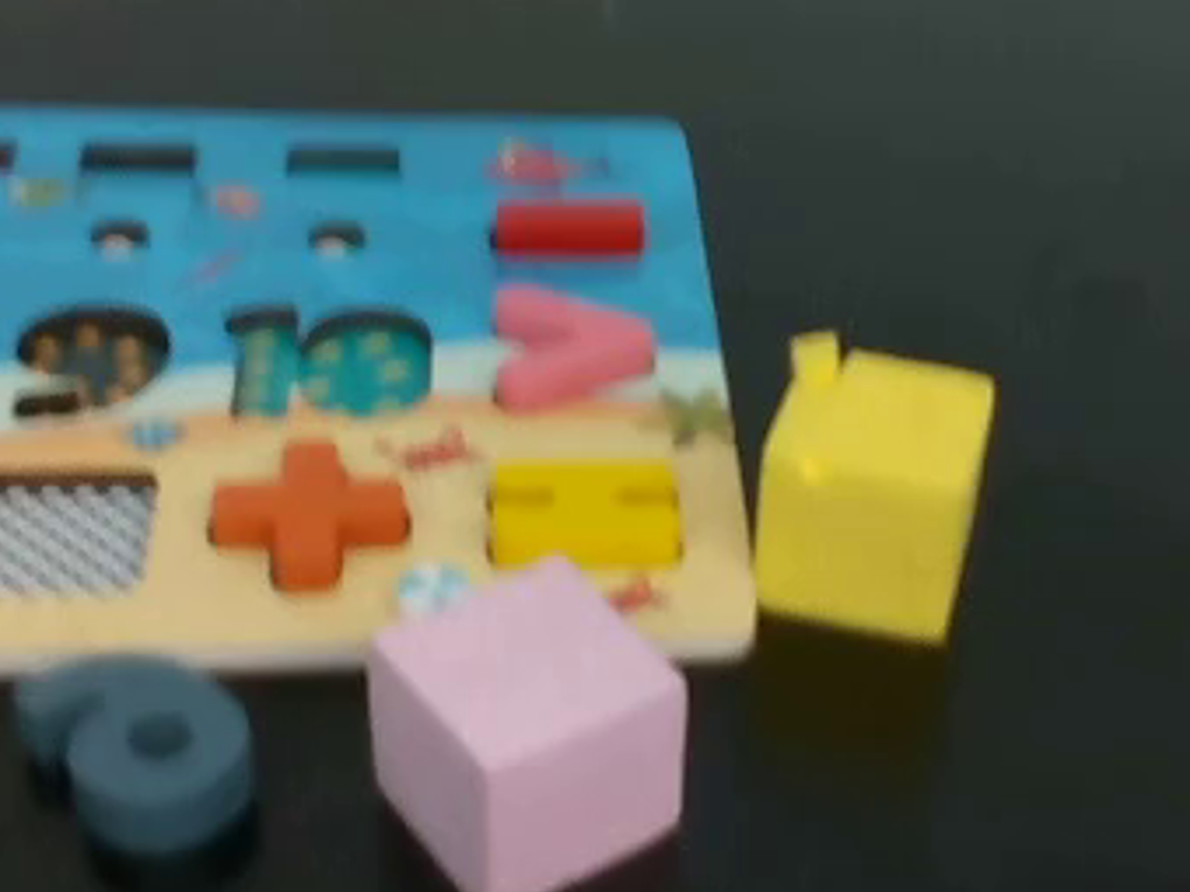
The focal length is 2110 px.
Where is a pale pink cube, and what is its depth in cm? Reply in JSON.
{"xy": [530, 725], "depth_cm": 27.0}
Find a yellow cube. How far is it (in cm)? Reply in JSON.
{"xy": [876, 491], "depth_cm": 32.1}
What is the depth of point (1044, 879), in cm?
29.1
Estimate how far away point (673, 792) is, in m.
0.288
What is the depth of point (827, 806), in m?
0.299
